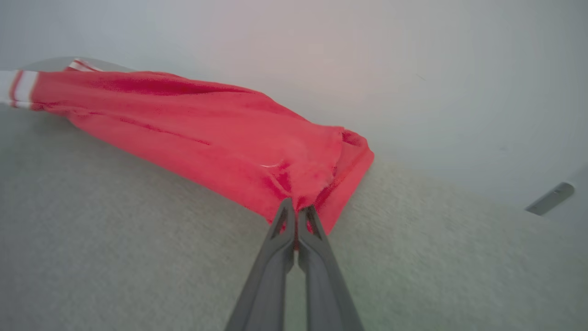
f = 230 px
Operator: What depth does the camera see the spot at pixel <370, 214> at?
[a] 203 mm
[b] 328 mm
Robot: [a] 203 mm
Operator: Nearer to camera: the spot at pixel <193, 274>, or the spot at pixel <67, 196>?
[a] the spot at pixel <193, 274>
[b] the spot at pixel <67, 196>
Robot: [a] the spot at pixel <193, 274>
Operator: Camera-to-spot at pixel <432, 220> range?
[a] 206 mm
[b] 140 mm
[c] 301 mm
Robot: [a] 206 mm
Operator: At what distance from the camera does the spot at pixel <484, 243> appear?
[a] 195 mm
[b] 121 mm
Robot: [a] 195 mm
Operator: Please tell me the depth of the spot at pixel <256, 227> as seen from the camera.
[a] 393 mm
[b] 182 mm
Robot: [b] 182 mm
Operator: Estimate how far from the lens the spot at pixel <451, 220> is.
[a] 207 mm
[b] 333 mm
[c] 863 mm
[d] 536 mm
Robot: [a] 207 mm
